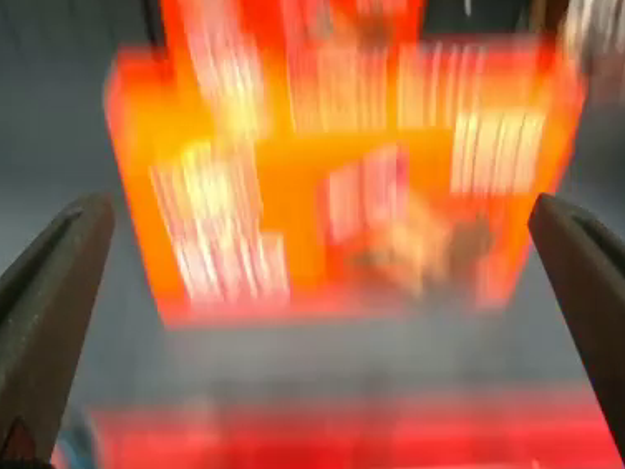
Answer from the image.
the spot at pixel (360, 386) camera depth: 25 cm
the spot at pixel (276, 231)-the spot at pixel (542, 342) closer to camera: the spot at pixel (276, 231)
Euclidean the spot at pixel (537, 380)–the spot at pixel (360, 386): 8 cm
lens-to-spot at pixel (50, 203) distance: 33 cm
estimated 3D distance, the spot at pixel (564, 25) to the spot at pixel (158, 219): 28 cm
